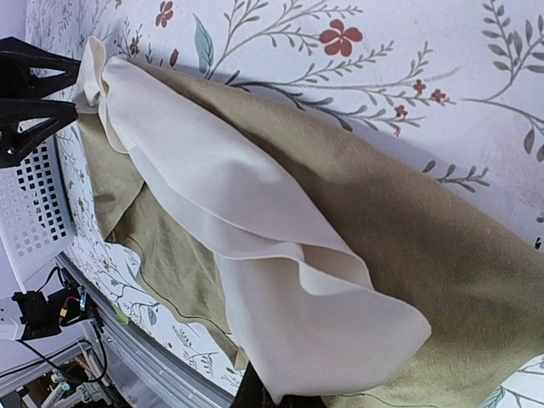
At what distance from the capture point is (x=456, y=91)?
6.9cm

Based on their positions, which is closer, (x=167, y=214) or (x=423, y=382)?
(x=423, y=382)

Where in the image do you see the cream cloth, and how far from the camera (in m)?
[255,255], 0.087 m

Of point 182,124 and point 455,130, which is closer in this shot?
point 455,130

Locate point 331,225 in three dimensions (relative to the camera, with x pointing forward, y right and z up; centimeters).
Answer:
(9.9, 2.0, -0.8)

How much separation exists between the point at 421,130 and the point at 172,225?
0.473 ft

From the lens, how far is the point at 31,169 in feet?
0.88

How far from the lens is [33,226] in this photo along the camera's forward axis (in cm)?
27.0

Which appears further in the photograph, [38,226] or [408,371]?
[38,226]

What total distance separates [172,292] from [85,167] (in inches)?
6.68

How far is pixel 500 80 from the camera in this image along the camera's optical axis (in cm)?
6.0

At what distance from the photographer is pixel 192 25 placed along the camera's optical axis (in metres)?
0.12

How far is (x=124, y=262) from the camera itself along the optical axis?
0.25 m

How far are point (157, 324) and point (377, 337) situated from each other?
0.23m

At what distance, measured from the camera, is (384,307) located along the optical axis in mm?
75

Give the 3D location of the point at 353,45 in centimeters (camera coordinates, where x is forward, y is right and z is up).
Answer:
(8.3, 2.6, 5.1)

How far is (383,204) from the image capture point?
8.6 cm

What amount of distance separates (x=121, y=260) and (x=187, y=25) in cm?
21.9
